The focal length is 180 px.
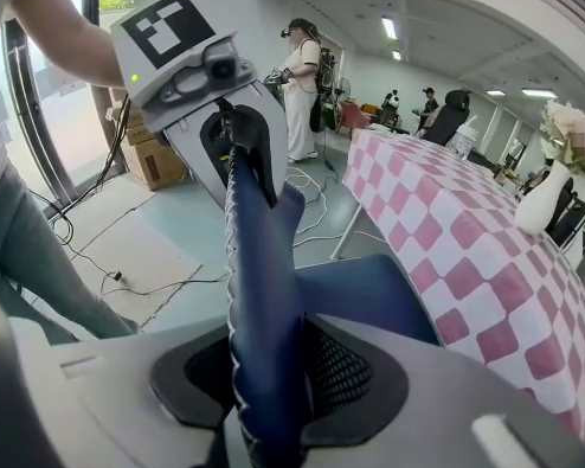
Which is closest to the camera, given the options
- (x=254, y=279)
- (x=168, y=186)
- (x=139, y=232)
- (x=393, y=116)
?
(x=254, y=279)

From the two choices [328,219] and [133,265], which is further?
[328,219]

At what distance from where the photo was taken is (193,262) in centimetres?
97.2

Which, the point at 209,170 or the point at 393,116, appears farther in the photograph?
the point at 393,116

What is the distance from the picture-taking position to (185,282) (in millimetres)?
874

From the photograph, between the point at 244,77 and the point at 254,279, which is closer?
the point at 254,279

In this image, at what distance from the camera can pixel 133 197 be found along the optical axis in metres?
1.340

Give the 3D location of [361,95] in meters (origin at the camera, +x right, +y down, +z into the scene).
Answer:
(2.352, -4.573, 4.833)

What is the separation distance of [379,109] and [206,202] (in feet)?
20.638

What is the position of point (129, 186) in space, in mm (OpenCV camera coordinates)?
(-1739, -501, 1454)

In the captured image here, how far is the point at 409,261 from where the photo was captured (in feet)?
1.476

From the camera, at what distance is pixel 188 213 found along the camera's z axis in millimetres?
1262

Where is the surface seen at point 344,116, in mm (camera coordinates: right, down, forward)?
(1241, -2754, 3684)

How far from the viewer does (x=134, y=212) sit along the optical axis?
120.1cm

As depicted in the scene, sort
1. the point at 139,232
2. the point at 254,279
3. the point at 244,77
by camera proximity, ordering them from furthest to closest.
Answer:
the point at 139,232, the point at 244,77, the point at 254,279

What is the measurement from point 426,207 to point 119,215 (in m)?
1.989

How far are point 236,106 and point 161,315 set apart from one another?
0.996 meters

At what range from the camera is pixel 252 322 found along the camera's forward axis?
0.257 feet

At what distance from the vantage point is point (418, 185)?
15.69 inches

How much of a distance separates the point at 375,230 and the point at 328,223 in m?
0.389

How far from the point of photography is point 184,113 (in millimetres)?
112

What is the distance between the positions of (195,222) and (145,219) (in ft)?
1.514

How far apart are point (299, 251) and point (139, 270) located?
3.313 ft
